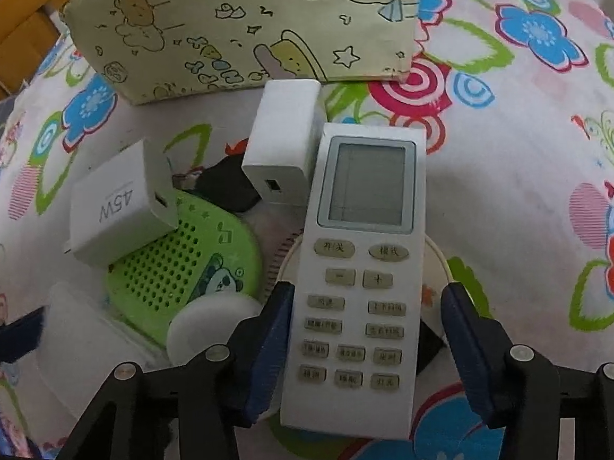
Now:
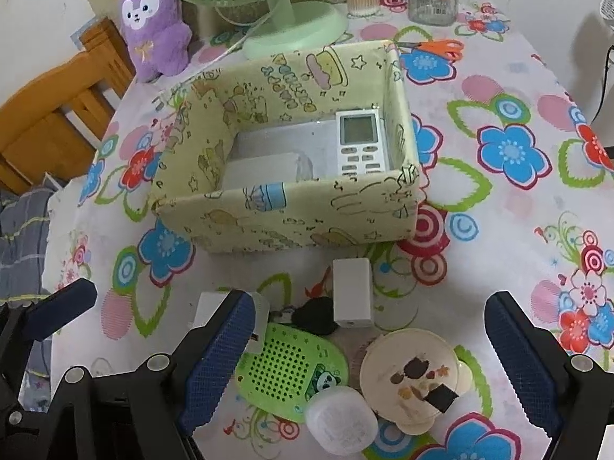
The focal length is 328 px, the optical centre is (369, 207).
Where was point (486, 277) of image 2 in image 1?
[504, 157]
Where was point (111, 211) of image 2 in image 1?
[54, 81]
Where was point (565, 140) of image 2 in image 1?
[602, 43]
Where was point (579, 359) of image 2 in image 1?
on the gripper
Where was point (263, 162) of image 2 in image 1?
out of view
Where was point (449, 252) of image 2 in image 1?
[450, 116]
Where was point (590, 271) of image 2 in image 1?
out of view
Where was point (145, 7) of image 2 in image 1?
out of view
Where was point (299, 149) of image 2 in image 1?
out of view
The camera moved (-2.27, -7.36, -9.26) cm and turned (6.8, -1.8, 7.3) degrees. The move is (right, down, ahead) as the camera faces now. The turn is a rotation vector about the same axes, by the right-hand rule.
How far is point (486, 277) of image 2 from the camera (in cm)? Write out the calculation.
In image 1: (504, 157)
Lens distortion: too large to triangulate
Depth by eye: about 25.4 cm
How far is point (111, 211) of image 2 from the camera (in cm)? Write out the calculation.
In image 1: (54, 81)
Lens distortion: too large to triangulate
Depth by eye: about 33.4 cm
